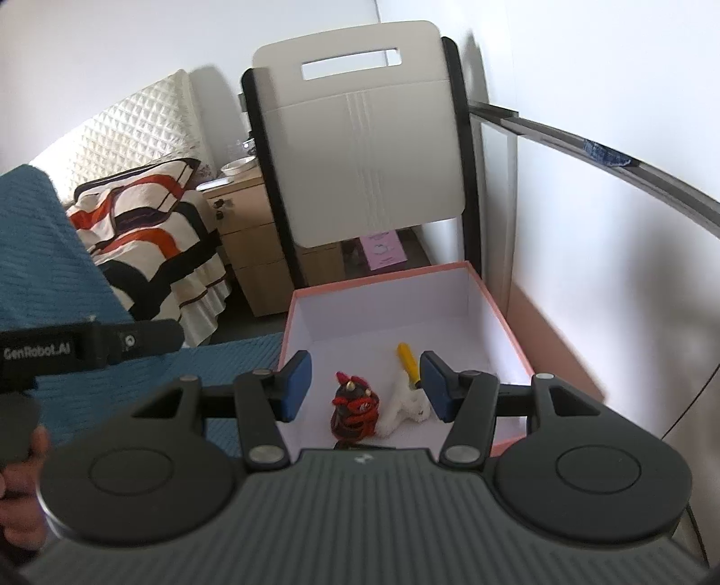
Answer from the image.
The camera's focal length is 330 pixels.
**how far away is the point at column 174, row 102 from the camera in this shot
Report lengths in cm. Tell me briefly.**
Estimated at 104.1 cm.

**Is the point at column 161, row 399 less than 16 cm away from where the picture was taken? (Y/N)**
Y

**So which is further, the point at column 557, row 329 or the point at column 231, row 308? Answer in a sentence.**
The farther one is the point at column 231, row 308.

